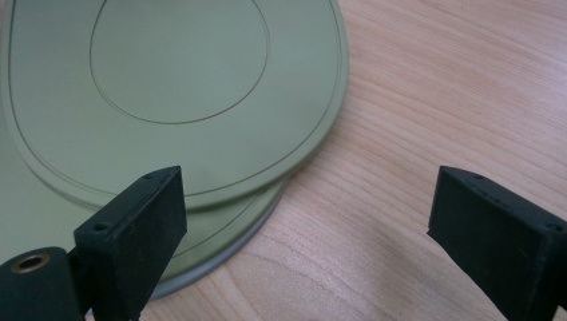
Which would the camera see as farther away: pixel (379,62) or pixel (133,301)? pixel (379,62)
camera to pixel (76,90) distance pls
(Unit: centimetres) 12.9
What's farther from the viewpoint: pixel (344,244) or pixel (157,16)? pixel (157,16)
what is distance of pixel (387,178) to the camera
(Unit: centimetres) 12.9
From this vantage point, how far off is pixel (265,174)? (Unit: centimetres) 11.4
Estimate, in the real 3D scene, the distance from pixel (387,178) to pixel (344,244). (Unit: centimetres) 3.7
dist pixel (76,90) to pixel (379,62)? (Unit: centimetres) 15.8
Distance from pixel (157,16) to pixel (133,301)? (Unit: centimetres) 13.7
